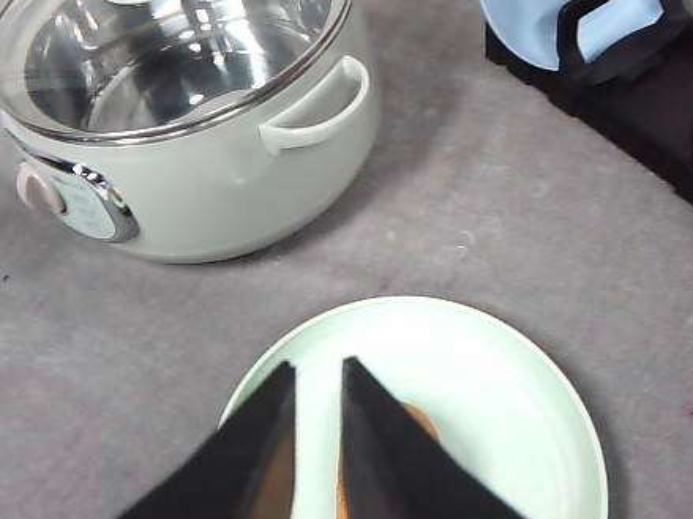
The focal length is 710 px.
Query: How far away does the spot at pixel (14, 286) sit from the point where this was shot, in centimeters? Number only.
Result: 50.7
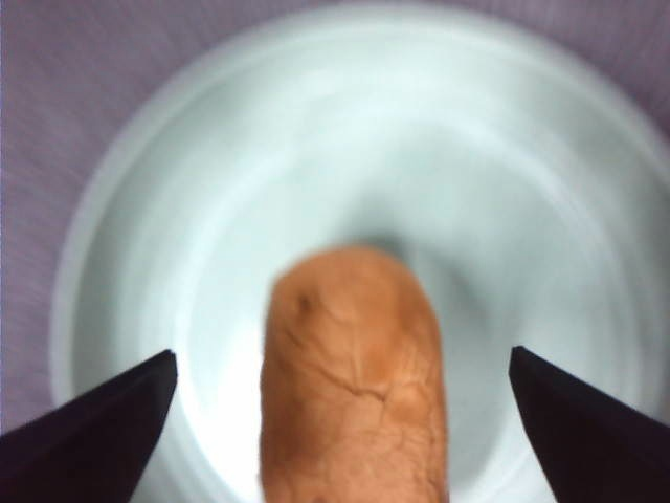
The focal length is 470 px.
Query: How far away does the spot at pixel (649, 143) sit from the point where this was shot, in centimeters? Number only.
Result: 12.7
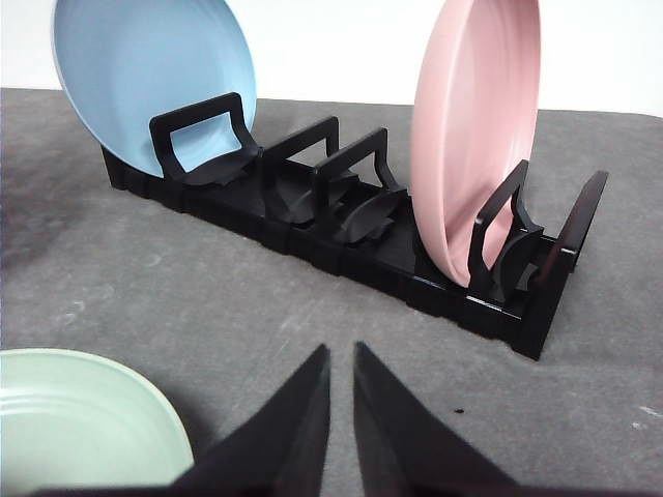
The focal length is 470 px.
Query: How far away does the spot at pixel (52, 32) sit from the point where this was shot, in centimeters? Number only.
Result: 34.5
